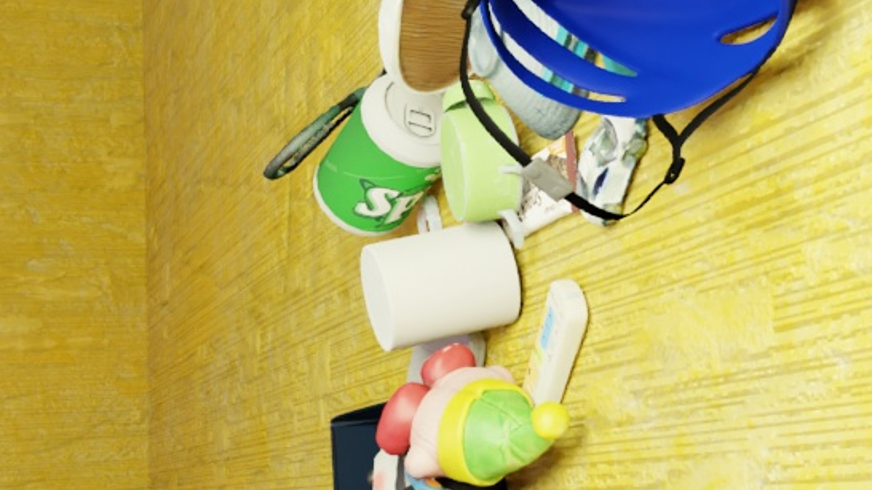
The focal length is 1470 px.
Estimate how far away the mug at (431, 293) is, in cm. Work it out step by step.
Endpoints: (365, 300), (518, 268)
Actual span: about 11.6 cm
Apparent span = sqrt((518 - 365)^2 + (300 - 268)^2) = 156 px
Depth = focal length * actual span / apparent span = 1470 * 11.6 / 156 = 109.3 cm
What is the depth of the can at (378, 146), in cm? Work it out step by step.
Endpoints: (440, 91), (355, 234)
Actual span: about 13.8 cm
Apparent span = sqrt((440 - 355)^2 + (234 - 91)^2) = 166 px
Depth = focal length * actual span / apparent span = 1470 * 13.8 / 166 = 122.2 cm
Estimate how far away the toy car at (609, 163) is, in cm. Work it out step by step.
Endpoints: (626, 117), (590, 201)
Actual span: about 5.7 cm
Apparent span = sqrt((626 - 590)^2 + (201 - 117)^2) = 91 px
Depth = focal length * actual span / apparent span = 1470 * 5.7 / 91 = 92.1 cm
